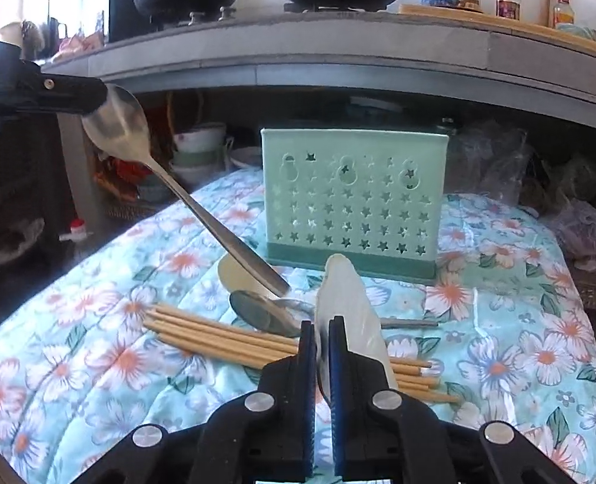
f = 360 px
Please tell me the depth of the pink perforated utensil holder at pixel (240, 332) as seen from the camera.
The camera can't see the pink perforated utensil holder from here.
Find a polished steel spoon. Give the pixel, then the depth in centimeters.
(120, 131), 17.3 cm
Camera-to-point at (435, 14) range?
40.5 cm
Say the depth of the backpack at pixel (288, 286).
I can't tell, because I don't see any backpack.
